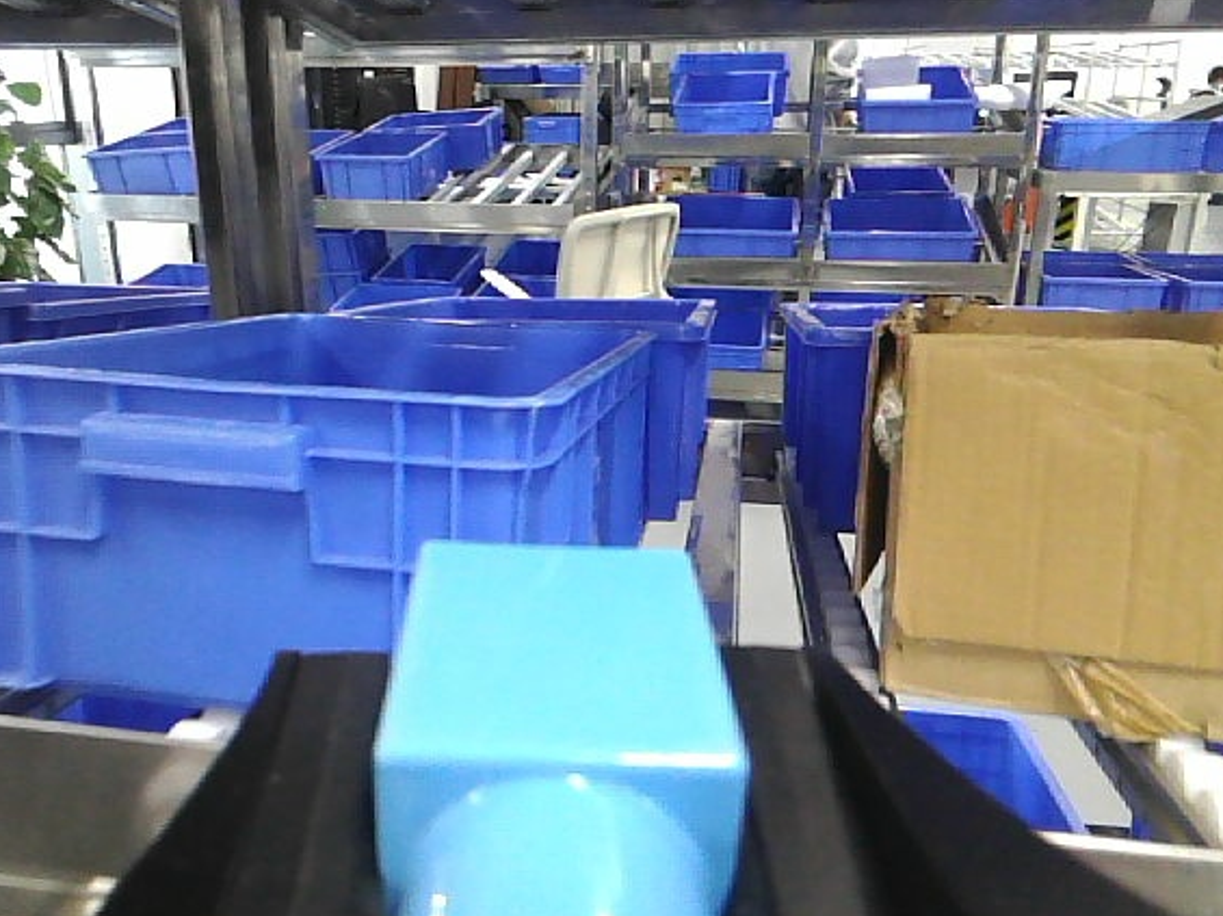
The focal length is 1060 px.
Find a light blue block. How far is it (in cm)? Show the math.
Position in the image: (561, 754)
Edge pixels: (375, 766), (745, 766)
Size in pixels = 745 - 375 = 370 px
Actual size ~ 3.0 cm
Depth = focal length * actual size / size in pixels = 1060 * 3.0 / 370 = 8.6 cm
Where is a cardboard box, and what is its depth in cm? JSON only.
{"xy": [1053, 509], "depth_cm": 50.9}
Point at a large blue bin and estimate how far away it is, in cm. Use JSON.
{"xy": [678, 395], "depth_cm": 84.5}
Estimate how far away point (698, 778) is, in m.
0.087
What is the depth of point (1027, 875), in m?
0.075
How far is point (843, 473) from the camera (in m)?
0.862
